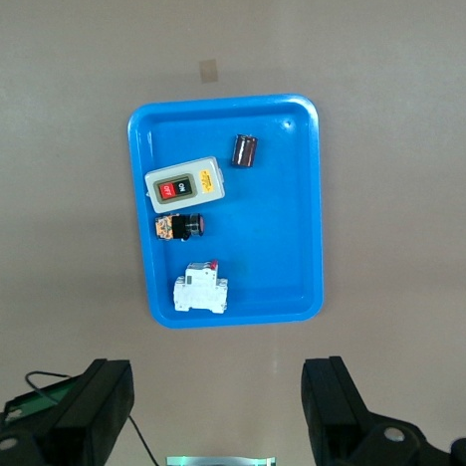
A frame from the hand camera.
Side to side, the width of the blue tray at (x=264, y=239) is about 26 centimeters.
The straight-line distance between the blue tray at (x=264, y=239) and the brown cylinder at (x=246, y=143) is 15 centimeters.
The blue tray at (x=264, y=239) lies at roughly 59 centimeters from the camera.
